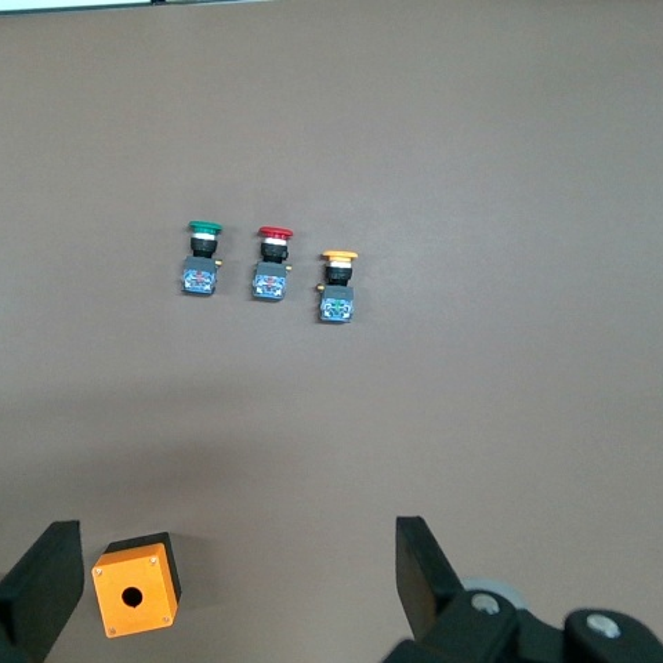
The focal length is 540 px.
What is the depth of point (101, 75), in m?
0.597
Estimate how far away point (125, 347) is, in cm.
61.4
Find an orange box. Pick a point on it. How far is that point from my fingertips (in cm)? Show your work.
Where the fingertips would meet: at (238, 528), depth: about 16.4 cm
Orange box: at (134, 573), depth: about 56.3 cm
Ahead = object depth - fingertip depth = 56.3 - 16.4 = 39.9 cm
Right of the fingertips: about -13.7 cm
Down from the fingertips: about 19.5 cm
Distance = sqrt(ahead^2 + right^2 + down^2) = sqrt(39.9^2 + (-13.7)^2 + 19.5^2) = 46.5 cm
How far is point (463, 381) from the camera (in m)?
0.619
